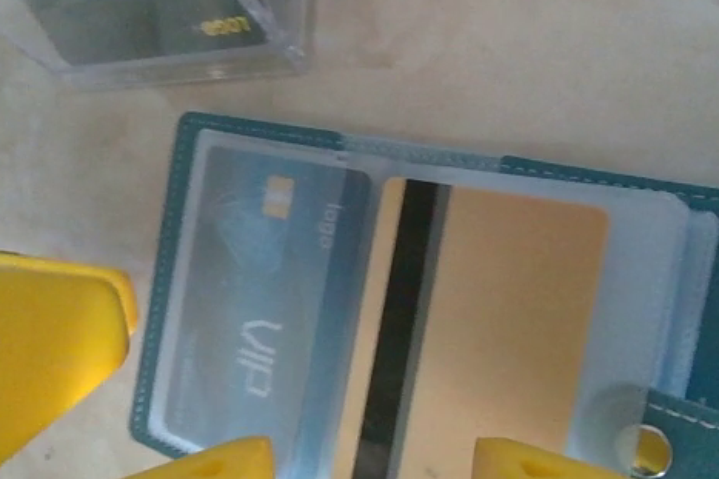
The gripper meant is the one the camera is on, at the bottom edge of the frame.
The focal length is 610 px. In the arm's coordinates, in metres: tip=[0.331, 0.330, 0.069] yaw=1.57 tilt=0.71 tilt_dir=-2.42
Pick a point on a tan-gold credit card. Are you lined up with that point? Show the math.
Tan-gold credit card: at (474, 321)
Spot straight below the gripper: (470, 413)
Error right in the image ≈ 0.001 m
Error up in the image ≈ 0.019 m
Image right, in the arm's axes = (cos(yaw), sin(yaw)) = (cos(1.57), sin(1.57)) = (0.001, 1.000)
Image up, in the arm's axes = (-sin(yaw), cos(yaw)) = (-1.000, 0.001)
Move = error right × image right + error up × image up = 0.001 × (0.001, 1.000) + 0.019 × (-1.000, 0.001) = (-0.019, 0.001) m
Goal = tip + move = (0.331, 0.330) + (-0.019, 0.001) = (0.312, 0.331) m
Distance to move = √((-0.019)² + 0.001²) = 0.019 m
Lined up (within 0.02 m)? 0.019 < 0.02, so yes
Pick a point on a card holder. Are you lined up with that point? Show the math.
Card holder: at (454, 216)
Spot straight below the gripper: (470, 413)
Error right in the image ≈ -0.004 m
Error up in the image ≈ 0.042 m
Image right, in the arm's axes = (cos(yaw), sin(yaw)) = (cos(1.57), sin(1.57)) = (0.001, 1.000)
Image up, in the arm's axes = (-sin(yaw), cos(yaw)) = (-1.000, 0.001)
Move = error right × image right + error up × image up = -0.004 × (0.001, 1.000) + 0.042 × (-1.000, 0.001) = (-0.042, -0.004) m
Goal = tip + move = (0.331, 0.330) + (-0.042, -0.004) = (0.289, 0.326) m
Distance to move = √((-0.042)² + (-0.004)²) = 0.042 m
Lined up (within 0.02 m)? 0.042 ≥ 0.02, so no
